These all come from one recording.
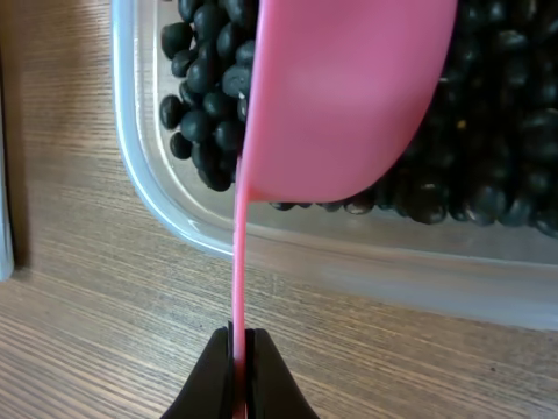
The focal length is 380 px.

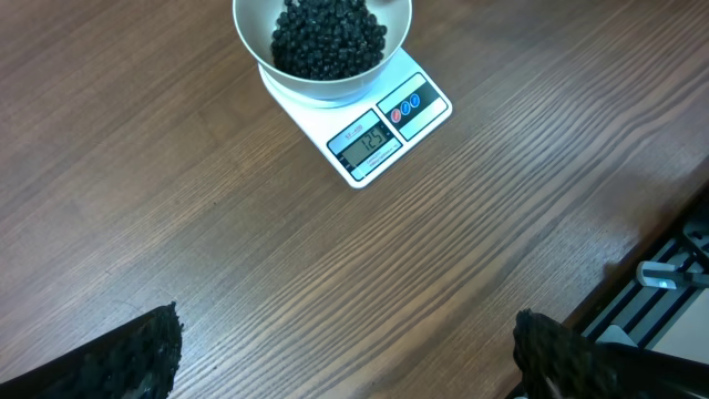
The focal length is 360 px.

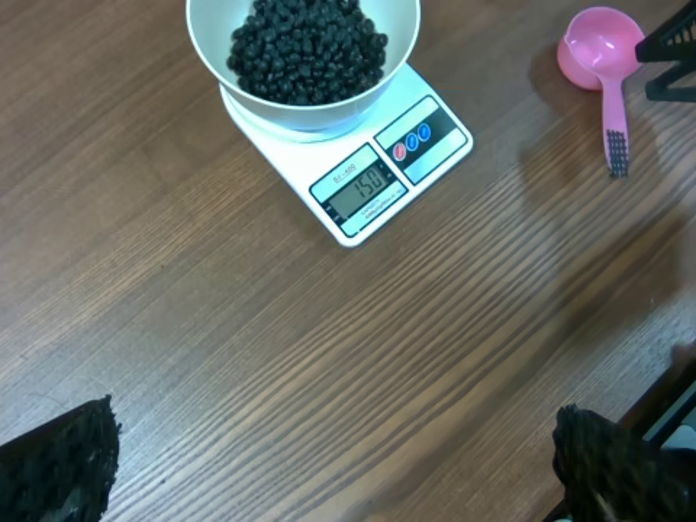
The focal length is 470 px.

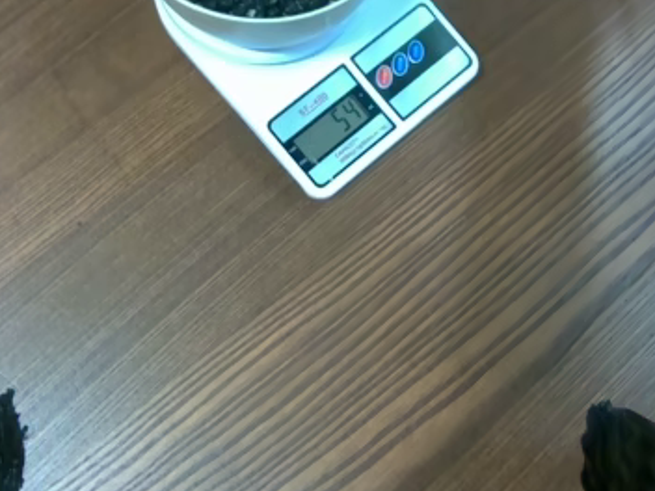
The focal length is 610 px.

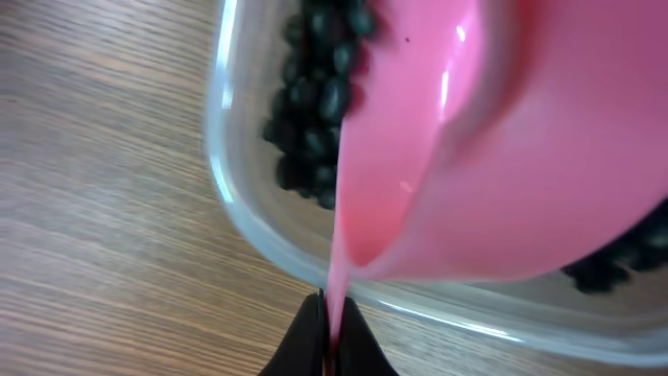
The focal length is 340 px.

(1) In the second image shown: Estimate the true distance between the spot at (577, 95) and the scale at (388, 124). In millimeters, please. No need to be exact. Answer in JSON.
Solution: {"answer_mm": 248}
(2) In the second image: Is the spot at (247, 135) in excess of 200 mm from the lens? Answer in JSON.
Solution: {"answer": true}
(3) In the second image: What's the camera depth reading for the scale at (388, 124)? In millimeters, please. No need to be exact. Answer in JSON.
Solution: {"answer_mm": 400}
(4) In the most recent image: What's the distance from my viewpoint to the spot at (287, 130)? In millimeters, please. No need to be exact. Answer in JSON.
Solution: {"answer_mm": 94}
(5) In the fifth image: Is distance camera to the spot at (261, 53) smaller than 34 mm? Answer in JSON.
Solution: {"answer": false}
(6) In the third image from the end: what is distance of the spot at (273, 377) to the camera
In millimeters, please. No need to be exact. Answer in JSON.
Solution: {"answer_mm": 378}
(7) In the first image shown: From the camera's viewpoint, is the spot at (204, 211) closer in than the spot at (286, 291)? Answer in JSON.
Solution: {"answer": true}
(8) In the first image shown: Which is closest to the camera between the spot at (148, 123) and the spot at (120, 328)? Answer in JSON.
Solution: {"answer": "spot at (148, 123)"}
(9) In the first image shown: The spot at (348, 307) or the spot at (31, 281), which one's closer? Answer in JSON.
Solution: {"answer": "spot at (348, 307)"}
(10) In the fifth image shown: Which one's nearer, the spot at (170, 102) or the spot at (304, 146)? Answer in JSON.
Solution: {"answer": "spot at (304, 146)"}
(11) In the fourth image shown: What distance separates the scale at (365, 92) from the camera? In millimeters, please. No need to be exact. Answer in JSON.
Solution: {"answer_mm": 395}
